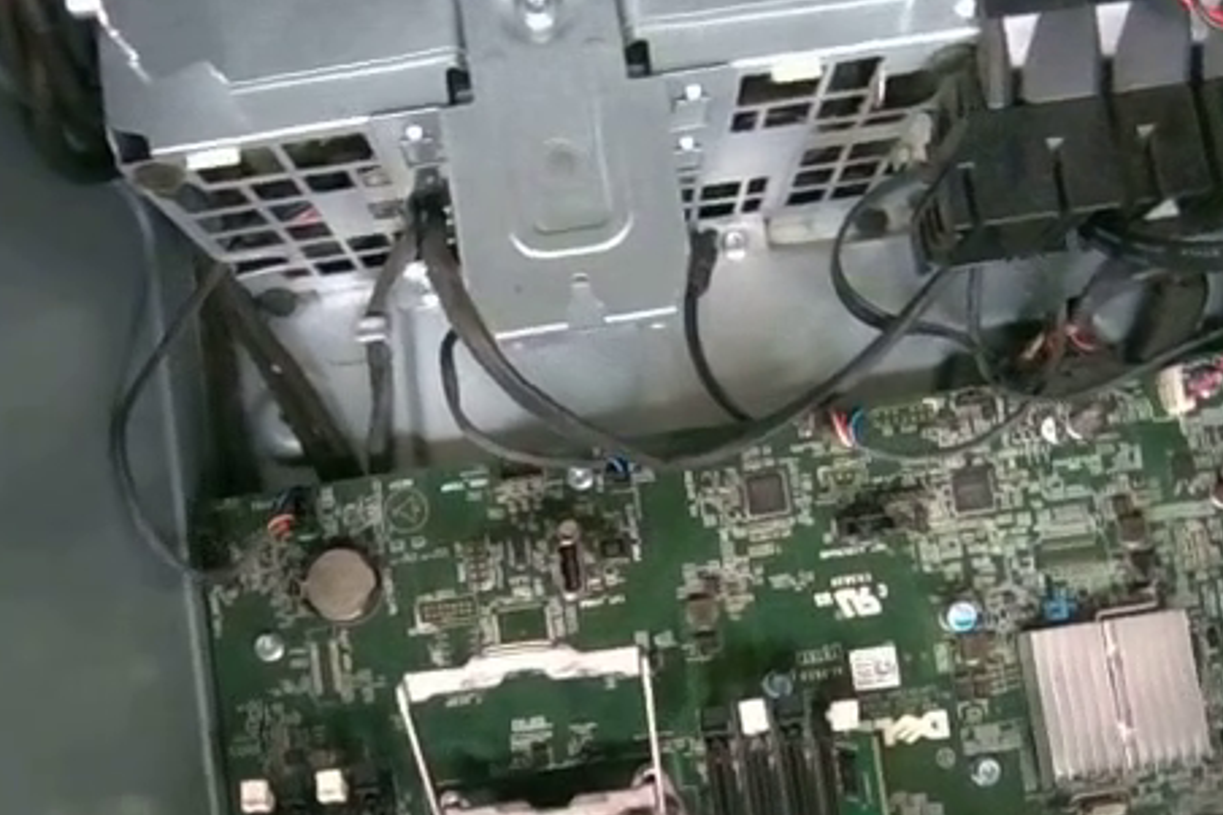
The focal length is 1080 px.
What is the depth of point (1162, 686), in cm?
29.1
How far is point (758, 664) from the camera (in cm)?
30.2
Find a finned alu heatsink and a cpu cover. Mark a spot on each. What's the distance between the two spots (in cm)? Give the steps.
Finned alu heatsink: pixel (1124, 691), depth ≈ 29.1 cm
Cpu cover: pixel (531, 697), depth ≈ 30.3 cm
Gap in the image plane ≈ 16.2 cm
Depth gap = 30.3 - 29.1 = 1.2 cm
Distance = sqrt(gap in the image plane^2 + depth gap^2) = sqrt(16.2^2 + 1.2^2) = 16.2 cm
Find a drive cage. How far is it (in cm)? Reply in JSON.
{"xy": [537, 128], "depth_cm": 23.0}
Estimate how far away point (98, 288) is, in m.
0.273
